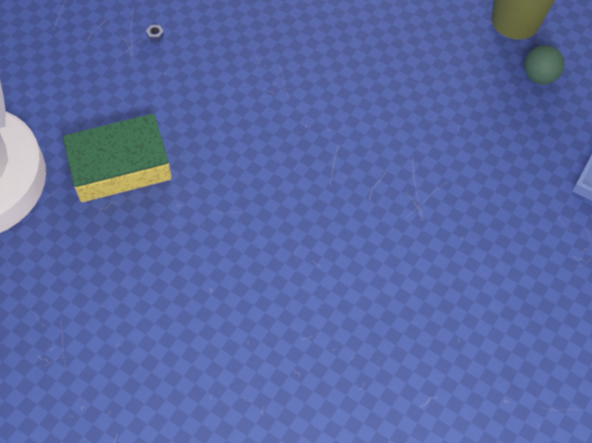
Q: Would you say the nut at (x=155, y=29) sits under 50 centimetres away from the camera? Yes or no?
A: no
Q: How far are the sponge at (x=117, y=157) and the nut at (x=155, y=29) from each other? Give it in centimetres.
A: 18.5 centimetres
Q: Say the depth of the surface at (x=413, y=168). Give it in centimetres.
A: 88.7 centimetres
